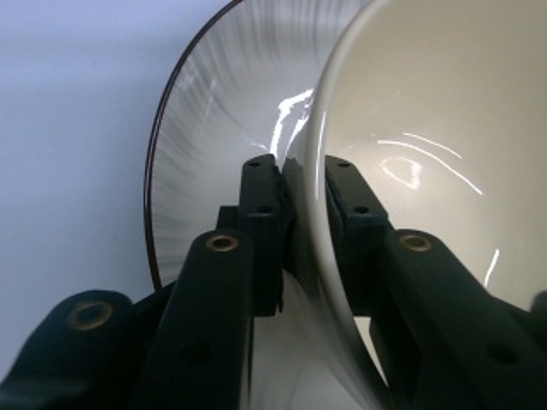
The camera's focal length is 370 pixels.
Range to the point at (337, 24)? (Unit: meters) 0.141 m
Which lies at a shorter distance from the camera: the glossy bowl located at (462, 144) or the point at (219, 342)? the point at (219, 342)
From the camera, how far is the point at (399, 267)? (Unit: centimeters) 6.8 cm
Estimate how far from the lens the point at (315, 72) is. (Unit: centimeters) 14.3 cm
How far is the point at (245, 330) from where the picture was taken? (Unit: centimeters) 5.5 cm
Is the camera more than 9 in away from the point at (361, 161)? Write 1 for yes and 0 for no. 0
